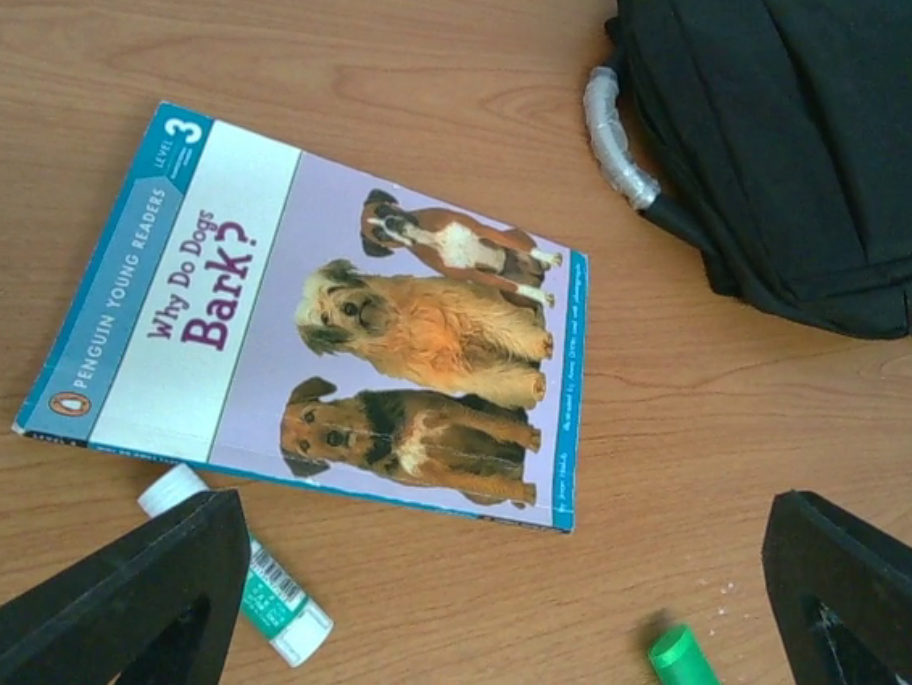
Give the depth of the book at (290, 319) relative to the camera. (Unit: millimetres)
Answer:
I'd say 274 millimetres.
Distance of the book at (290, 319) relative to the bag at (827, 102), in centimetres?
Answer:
It's about 40.4 centimetres.
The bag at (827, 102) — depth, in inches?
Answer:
Its depth is about 17.8 inches.
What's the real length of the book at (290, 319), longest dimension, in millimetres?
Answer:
around 227 millimetres
